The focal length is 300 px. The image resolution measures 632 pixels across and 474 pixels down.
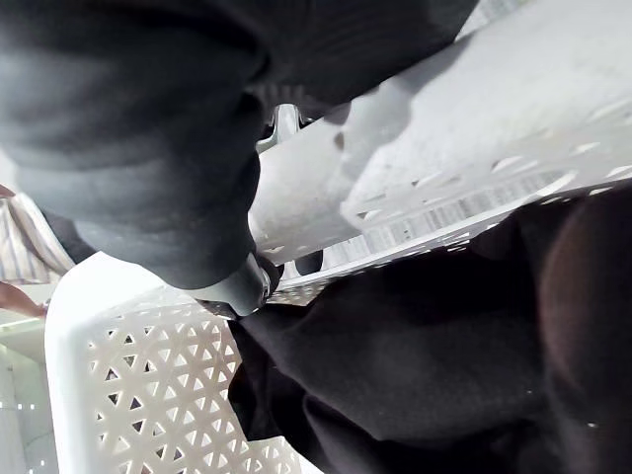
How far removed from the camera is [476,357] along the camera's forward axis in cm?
11.4

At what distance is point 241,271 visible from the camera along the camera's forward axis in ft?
0.248

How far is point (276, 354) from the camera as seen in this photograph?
145 mm

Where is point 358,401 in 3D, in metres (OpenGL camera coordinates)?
(0.021, -0.063, -0.124)

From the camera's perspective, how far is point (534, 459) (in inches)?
4.40

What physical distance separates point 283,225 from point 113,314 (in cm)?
10.4

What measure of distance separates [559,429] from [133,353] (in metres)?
0.186

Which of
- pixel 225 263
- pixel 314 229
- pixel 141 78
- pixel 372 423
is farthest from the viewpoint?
pixel 372 423

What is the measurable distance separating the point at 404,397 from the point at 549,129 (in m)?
0.101

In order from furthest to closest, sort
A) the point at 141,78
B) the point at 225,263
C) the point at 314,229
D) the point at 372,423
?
1. the point at 372,423
2. the point at 314,229
3. the point at 225,263
4. the point at 141,78

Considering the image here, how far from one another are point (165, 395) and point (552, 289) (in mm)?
188

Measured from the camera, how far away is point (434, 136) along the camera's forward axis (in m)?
0.067

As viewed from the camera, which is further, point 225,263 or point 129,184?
point 225,263

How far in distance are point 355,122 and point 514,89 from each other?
3.3cm

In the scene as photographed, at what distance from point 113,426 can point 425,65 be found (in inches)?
7.22

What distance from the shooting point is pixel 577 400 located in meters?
0.102

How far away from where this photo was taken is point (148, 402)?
6.07 inches

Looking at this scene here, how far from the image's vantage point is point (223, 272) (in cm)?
7.1

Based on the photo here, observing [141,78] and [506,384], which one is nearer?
[141,78]

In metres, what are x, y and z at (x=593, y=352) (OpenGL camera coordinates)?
(0.098, -0.035, -0.101)

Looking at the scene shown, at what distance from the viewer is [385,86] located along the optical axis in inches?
2.54

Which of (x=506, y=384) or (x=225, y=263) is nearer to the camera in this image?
(x=225, y=263)

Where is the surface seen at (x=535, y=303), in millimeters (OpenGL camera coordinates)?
(88, -21, -115)
